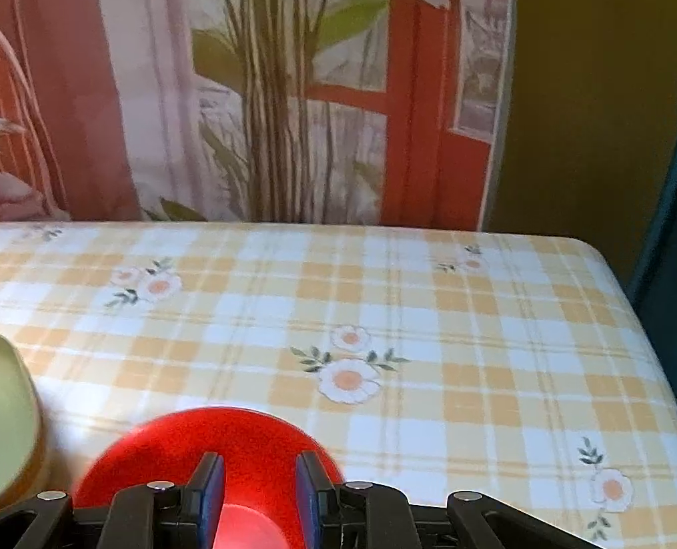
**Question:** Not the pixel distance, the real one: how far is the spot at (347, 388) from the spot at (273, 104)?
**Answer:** 30.9 cm.

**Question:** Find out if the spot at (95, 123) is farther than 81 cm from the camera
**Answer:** No.

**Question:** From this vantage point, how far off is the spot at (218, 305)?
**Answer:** 37.6 cm.

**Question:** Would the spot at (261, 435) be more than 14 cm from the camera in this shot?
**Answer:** Yes.

